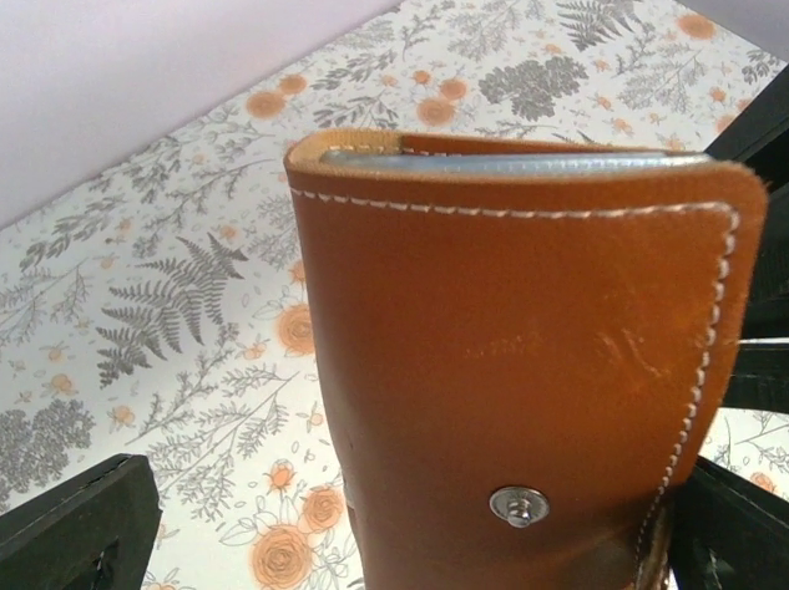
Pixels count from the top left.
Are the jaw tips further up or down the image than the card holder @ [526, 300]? down
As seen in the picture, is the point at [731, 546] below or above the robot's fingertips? below
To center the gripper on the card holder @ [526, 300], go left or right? right
